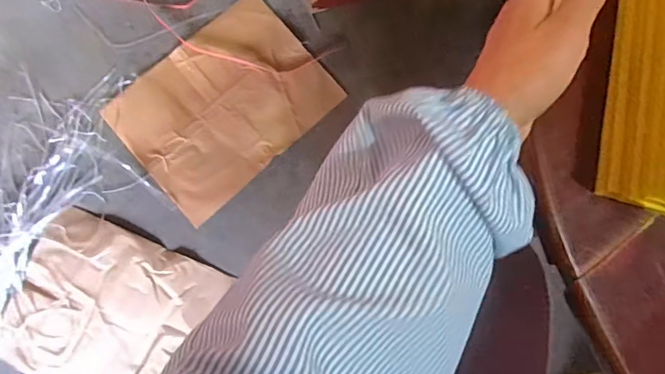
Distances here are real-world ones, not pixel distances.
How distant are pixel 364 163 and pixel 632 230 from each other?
20.5 centimetres

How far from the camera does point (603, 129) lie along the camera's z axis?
14.78 inches

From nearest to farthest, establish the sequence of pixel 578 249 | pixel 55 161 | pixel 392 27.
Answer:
pixel 578 249
pixel 55 161
pixel 392 27

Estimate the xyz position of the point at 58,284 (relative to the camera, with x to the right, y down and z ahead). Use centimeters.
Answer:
(-45.3, 16.0, 75.5)

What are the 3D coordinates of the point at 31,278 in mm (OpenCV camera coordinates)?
(-504, 153, 760)

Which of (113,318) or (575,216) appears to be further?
(113,318)

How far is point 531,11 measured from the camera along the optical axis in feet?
0.96

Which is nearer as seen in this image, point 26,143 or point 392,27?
point 26,143

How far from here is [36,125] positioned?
77.7 cm

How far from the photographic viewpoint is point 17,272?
752 millimetres

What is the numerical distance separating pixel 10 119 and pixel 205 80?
35.4cm

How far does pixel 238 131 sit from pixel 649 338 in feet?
2.10

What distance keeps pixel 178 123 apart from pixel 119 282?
0.936 ft

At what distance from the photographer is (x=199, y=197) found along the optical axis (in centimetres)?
81.5

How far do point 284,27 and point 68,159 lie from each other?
1.482 ft

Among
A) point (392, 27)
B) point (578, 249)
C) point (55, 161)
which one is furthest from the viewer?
point (392, 27)

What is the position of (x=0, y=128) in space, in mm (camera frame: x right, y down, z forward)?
(-593, -103, 778)

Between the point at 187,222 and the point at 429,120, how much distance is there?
0.64 meters

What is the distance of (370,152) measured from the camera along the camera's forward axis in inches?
12.34

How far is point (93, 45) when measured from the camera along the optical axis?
80.4cm

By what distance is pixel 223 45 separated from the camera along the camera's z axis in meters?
0.84

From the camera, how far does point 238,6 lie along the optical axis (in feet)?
2.79

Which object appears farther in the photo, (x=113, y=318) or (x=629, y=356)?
(x=113, y=318)
